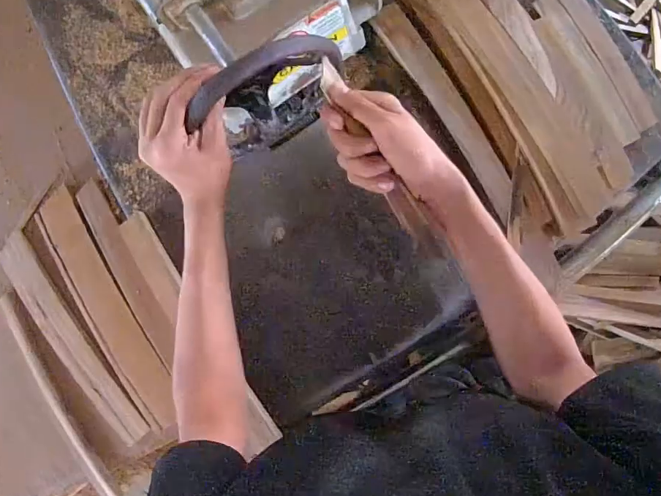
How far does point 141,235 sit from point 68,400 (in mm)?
360

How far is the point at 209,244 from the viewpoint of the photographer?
42.7 centimetres

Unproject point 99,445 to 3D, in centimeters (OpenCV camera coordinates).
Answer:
(-42.2, 37.4, 69.8)

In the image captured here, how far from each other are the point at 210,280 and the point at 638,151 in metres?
0.639

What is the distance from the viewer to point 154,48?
702 millimetres

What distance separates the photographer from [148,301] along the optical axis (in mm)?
684

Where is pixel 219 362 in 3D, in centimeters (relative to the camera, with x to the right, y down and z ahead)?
(-10.6, 11.1, 41.6)

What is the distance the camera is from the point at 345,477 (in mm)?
288

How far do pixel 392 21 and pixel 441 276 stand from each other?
1.276 ft

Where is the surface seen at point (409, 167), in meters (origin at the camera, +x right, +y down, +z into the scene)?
(0.069, -0.069, 0.382)

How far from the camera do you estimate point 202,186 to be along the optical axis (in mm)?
410

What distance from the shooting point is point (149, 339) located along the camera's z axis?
684mm

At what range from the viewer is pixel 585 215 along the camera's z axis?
1.832 feet

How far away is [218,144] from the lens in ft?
1.303

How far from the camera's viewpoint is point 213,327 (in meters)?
0.420

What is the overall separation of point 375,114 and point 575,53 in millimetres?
423
